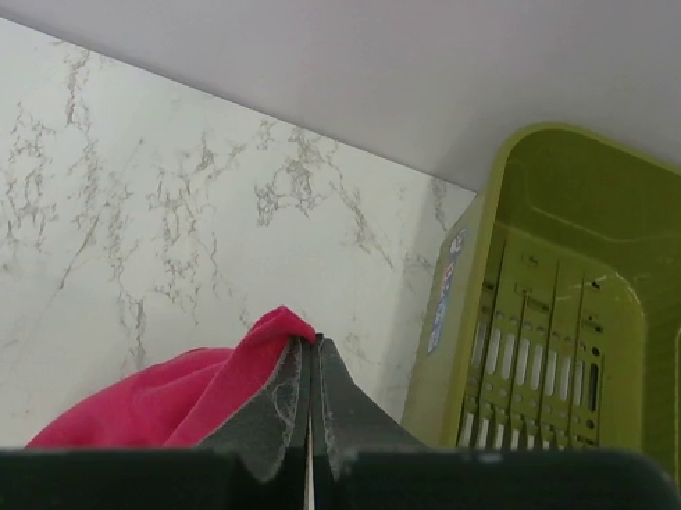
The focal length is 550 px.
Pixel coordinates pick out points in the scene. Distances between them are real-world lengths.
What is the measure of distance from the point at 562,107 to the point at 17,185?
1.712ft

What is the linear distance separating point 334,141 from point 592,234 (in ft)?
0.971

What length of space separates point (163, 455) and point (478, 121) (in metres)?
0.556

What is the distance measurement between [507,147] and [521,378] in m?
0.228

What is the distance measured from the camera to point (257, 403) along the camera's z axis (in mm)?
97

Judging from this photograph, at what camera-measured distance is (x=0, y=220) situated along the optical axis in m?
0.498

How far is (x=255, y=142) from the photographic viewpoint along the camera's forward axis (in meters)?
0.602

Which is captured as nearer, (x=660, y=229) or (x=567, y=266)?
(x=660, y=229)

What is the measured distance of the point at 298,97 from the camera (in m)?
0.590

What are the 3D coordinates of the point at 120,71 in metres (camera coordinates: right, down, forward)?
(-0.246, -0.205, 0.602)

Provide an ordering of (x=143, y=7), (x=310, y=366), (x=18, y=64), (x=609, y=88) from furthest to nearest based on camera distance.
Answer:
(x=18, y=64), (x=143, y=7), (x=609, y=88), (x=310, y=366)

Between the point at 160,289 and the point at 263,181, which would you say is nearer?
the point at 160,289

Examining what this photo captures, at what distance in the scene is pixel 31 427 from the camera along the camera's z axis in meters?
0.428

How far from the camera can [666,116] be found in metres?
0.487

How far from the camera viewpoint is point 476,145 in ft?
1.899

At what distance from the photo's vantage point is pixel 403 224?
0.599 metres

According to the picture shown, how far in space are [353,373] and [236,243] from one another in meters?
0.172

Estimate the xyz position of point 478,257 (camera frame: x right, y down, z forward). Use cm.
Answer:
(9.9, 0.2, 39.6)

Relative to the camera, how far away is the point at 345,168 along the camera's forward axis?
0.613 m

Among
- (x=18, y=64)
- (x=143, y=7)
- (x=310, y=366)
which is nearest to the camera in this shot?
(x=310, y=366)

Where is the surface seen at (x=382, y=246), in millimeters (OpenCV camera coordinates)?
(45, -8, 580)

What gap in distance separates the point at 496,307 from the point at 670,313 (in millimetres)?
178
